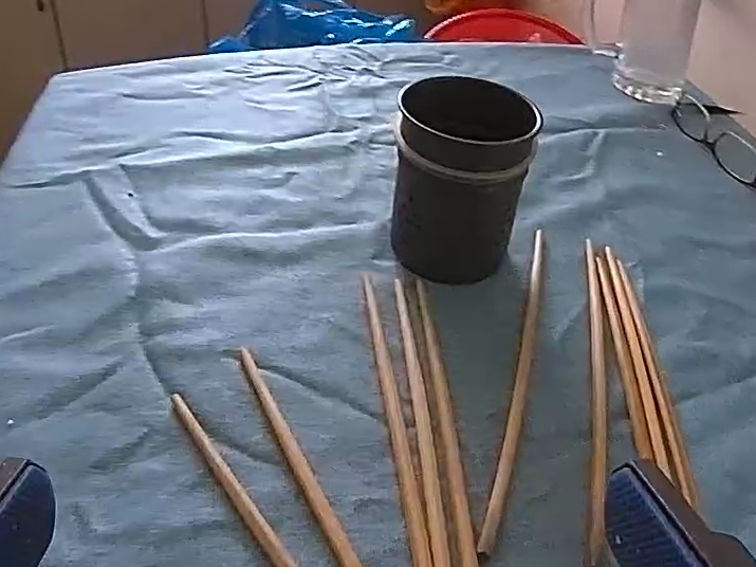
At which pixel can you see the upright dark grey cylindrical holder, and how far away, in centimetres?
<464, 178>, 33.0 cm

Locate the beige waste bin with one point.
no beige waste bin in this image

